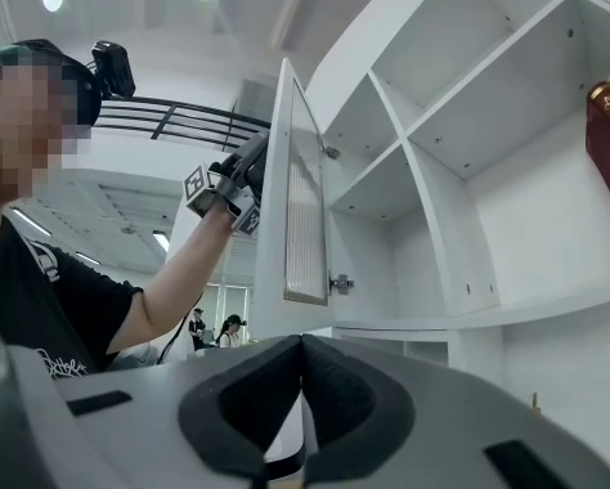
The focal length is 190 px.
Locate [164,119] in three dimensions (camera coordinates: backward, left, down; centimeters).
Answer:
(-180.1, 171.5, -152.8)

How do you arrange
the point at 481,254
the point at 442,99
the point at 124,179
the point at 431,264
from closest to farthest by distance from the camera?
the point at 442,99 < the point at 481,254 < the point at 431,264 < the point at 124,179

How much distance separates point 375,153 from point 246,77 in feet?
11.356

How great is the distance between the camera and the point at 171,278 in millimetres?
304

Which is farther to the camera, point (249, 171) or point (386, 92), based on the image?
point (386, 92)

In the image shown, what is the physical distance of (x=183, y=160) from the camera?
1.591 meters

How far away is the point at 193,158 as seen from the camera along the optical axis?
1.637 m

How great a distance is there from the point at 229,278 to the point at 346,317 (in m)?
5.191

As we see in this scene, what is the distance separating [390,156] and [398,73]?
320mm

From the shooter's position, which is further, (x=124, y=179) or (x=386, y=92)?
(x=124, y=179)

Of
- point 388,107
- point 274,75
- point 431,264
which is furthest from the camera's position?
point 274,75

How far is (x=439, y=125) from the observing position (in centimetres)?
26.4

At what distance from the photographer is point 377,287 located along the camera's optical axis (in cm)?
51.8

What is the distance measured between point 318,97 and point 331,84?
0.822 feet

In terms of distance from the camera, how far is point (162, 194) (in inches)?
83.67

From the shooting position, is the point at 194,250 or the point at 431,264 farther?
the point at 431,264

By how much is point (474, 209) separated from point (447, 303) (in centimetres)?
29.5

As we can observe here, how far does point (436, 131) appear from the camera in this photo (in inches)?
10.89

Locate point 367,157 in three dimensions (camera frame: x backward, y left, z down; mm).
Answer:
(-709, -247, -342)

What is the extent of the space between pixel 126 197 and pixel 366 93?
3092mm

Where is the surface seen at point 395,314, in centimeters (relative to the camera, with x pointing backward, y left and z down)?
(-51.5, -26.1, 20.2)

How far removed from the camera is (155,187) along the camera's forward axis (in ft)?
5.139

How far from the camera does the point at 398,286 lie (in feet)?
1.811
